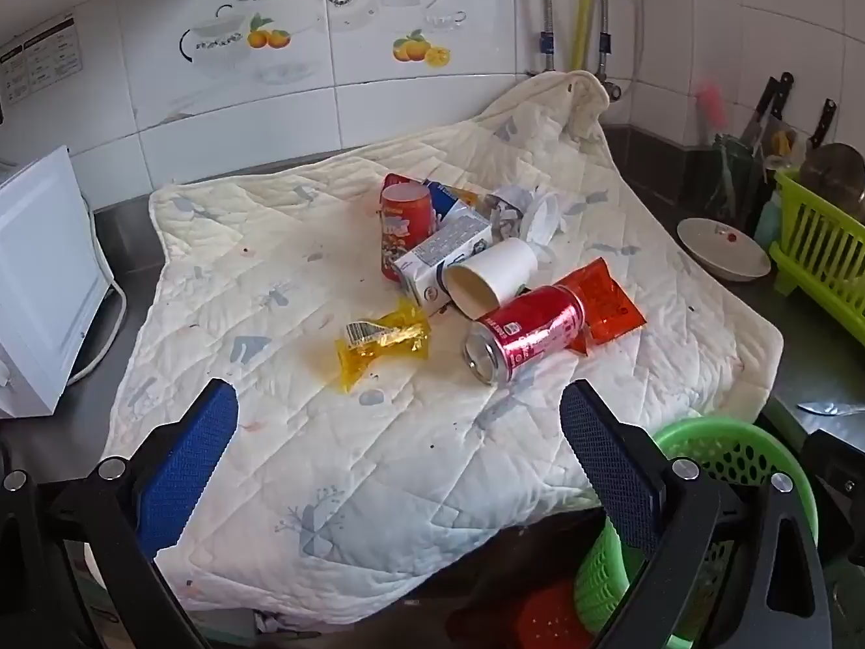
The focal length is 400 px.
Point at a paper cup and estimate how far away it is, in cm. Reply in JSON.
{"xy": [487, 280], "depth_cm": 38.0}
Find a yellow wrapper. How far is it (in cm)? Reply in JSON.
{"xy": [401, 332], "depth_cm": 36.9}
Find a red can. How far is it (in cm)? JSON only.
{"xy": [538, 323], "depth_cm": 34.2}
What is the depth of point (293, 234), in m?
0.617
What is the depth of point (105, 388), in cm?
37.5
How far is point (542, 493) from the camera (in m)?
0.280
